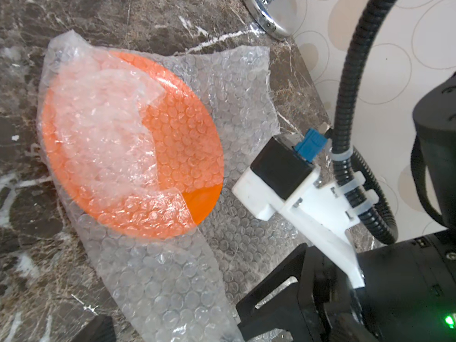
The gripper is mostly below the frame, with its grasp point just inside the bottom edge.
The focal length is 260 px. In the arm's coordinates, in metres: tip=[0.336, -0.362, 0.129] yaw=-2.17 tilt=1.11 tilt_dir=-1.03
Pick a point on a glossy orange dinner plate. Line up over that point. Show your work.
Glossy orange dinner plate: pixel (201, 201)
Going straight down, the gripper lands at: (109, 328)
Offset right in the image ≈ 0.057 m
Offset up in the image ≈ 0.094 m
Image right, in the arm's axes = (cos(yaw), sin(yaw)) = (cos(-2.17), sin(-2.17)) = (-0.564, -0.826)
Image up, in the arm's axes = (-sin(yaw), cos(yaw)) = (0.826, -0.564)
Move = offset right * image right + offset up * image up = 0.057 * (-0.564, -0.826) + 0.094 * (0.826, -0.564) = (0.045, -0.100) m
Target = tip + move = (0.336, -0.362) + (0.045, -0.100) = (0.381, -0.462) m
Distance to move = sqrt(0.045^2 + (-0.100)^2) = 0.110 m
Lined up before the move (within 0.02 m)? 0.110 >= 0.02, so no
